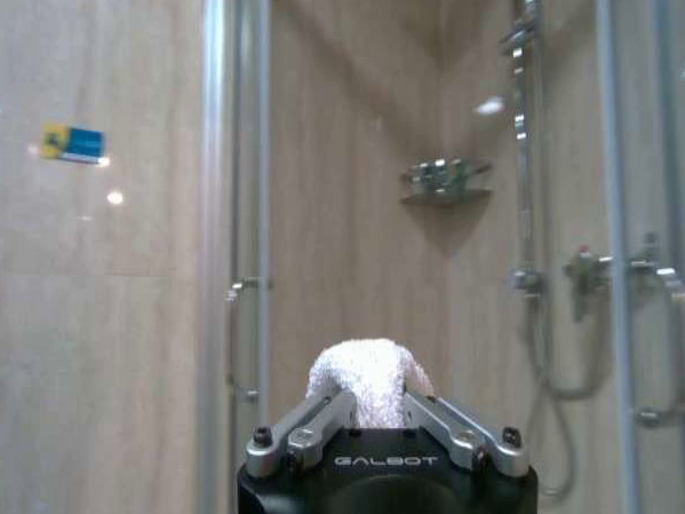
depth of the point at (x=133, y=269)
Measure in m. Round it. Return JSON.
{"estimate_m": 0.95}
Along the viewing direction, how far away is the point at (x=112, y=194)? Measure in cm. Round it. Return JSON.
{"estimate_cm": 95}
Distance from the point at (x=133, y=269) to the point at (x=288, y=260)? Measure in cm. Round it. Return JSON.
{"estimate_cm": 40}
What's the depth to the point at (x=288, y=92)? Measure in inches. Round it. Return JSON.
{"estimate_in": 46}
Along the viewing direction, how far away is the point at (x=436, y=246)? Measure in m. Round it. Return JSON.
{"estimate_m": 1.38}
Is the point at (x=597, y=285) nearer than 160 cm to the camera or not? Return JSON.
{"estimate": true}
